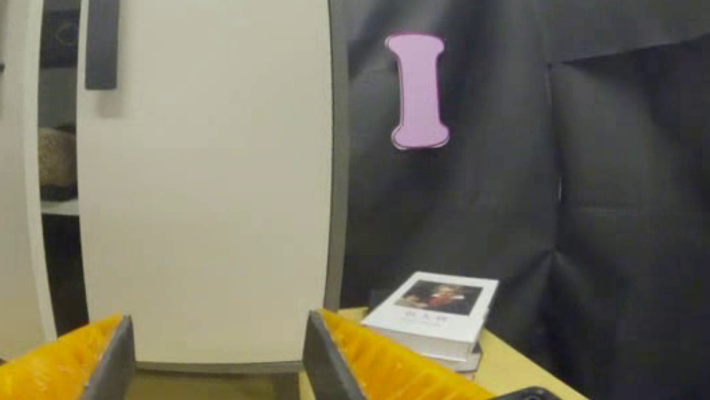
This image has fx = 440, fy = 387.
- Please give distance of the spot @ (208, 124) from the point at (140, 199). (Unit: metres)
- About 0.106m
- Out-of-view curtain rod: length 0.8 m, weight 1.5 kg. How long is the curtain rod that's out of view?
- The curtain rod is 0.8 m long.
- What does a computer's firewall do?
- Filters network traffic
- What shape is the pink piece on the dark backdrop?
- It is shaped like a capital letter I, with wider, rounded ends.
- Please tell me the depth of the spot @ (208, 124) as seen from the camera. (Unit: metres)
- About 0.372m
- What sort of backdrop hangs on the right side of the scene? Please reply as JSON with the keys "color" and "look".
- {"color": "black", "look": "creased sheet"}
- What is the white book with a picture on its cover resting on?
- It is lying on top of another book on the yellowish table.
